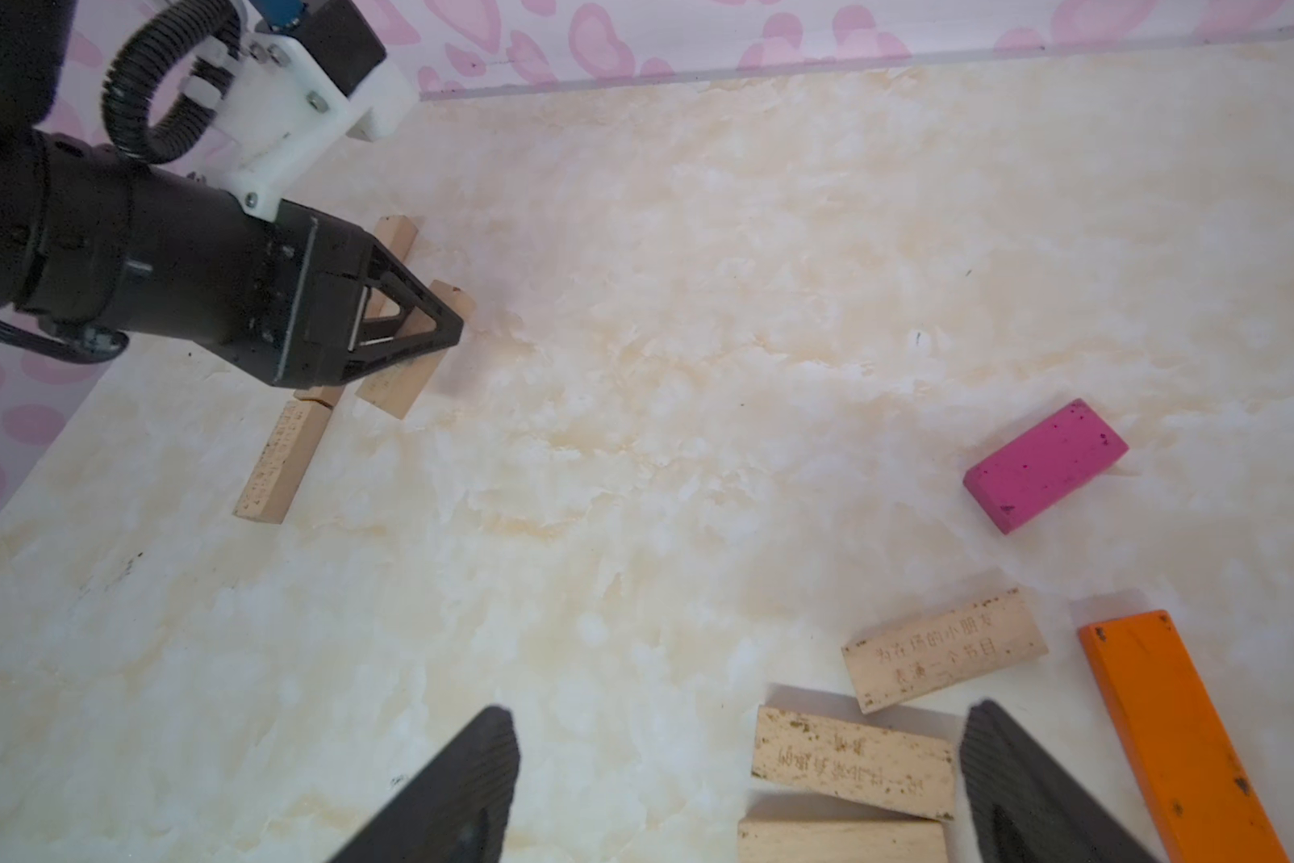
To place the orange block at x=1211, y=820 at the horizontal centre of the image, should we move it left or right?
left

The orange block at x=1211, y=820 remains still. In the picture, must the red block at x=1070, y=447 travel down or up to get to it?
down

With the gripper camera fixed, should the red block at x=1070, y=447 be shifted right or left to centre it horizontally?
left

